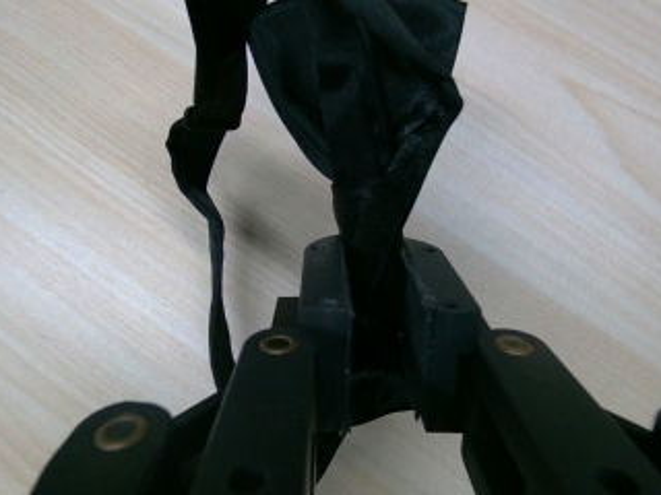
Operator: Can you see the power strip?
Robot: No
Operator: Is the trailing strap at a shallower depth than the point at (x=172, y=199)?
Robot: Yes
